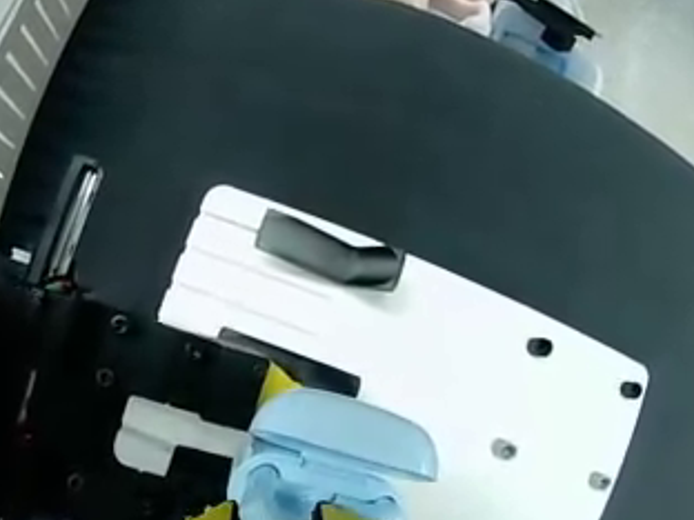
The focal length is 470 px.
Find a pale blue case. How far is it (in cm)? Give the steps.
Location: (303, 478)
Edge pixels: (226, 493), (425, 435)
Apparent size = sqrt((425 - 226)^2 + (493 - 435)^2) = 207 px
True size: about 5.0 cm
Distance from the camera = focal length * true size / apparent size = 470 * 5.0 / 207 = 11.4 cm
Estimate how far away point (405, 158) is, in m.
0.250
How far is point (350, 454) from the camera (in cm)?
10.4
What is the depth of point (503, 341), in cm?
23.8
